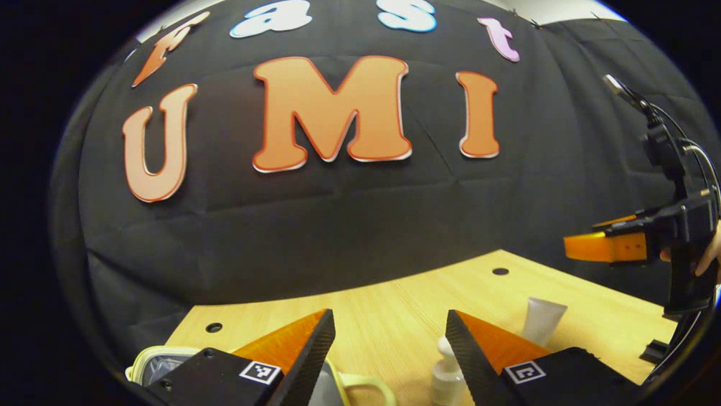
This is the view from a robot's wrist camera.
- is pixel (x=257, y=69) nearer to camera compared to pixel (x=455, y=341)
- no
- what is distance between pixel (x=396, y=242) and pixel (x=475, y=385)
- 56.4 cm
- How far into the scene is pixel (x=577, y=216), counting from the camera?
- 65.3 cm
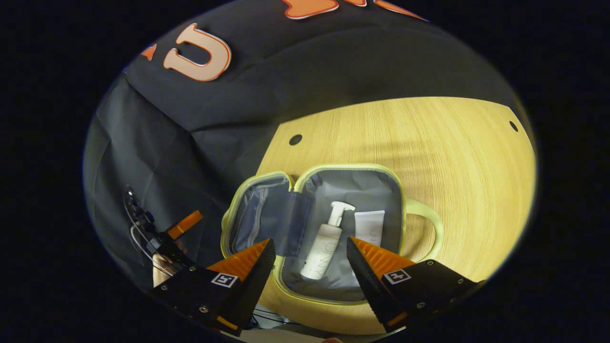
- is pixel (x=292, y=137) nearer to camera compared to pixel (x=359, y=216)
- no
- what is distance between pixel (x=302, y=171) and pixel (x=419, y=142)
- 33.3 cm
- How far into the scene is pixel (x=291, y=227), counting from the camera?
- 26.7 cm
